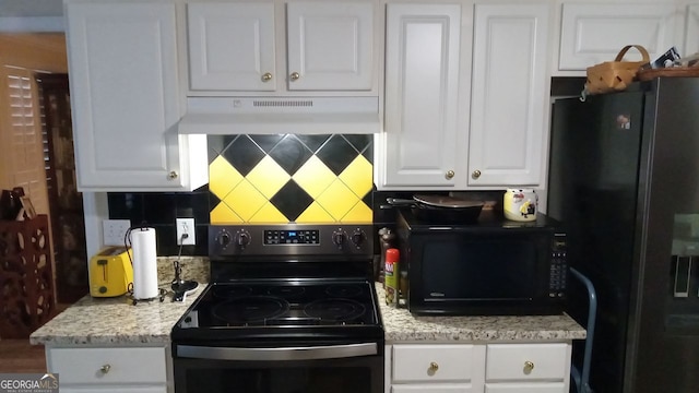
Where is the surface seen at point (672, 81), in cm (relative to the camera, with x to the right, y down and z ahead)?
(100, -36, 143)

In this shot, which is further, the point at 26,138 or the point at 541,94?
the point at 26,138

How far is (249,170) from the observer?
2.12 m

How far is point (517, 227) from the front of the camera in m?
1.73

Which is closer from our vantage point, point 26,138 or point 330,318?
point 330,318

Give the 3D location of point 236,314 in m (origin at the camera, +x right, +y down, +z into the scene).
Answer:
(-0.43, 0.45, 1.77)

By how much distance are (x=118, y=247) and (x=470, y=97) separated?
1.65 metres

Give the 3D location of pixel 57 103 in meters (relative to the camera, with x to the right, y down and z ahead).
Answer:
(-2.36, -0.75, 3.75)

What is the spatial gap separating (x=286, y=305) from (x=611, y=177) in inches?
51.4

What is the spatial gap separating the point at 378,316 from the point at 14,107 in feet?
10.6

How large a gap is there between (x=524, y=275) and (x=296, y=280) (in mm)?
981

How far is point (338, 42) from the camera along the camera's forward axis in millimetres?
1717

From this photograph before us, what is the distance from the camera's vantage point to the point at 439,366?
1.65 metres

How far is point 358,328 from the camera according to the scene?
5.35 feet

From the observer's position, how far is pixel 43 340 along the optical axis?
5.20 feet

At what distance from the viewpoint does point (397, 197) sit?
84.0 inches

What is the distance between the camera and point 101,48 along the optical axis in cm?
171

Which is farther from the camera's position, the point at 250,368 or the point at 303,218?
the point at 303,218

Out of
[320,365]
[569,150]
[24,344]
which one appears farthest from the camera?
[24,344]

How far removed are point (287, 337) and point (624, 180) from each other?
1.27 metres

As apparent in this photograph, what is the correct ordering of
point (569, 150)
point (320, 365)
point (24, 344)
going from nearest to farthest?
1. point (320, 365)
2. point (569, 150)
3. point (24, 344)

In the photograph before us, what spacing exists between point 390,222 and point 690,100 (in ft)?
3.89

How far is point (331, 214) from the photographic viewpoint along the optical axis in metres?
2.15
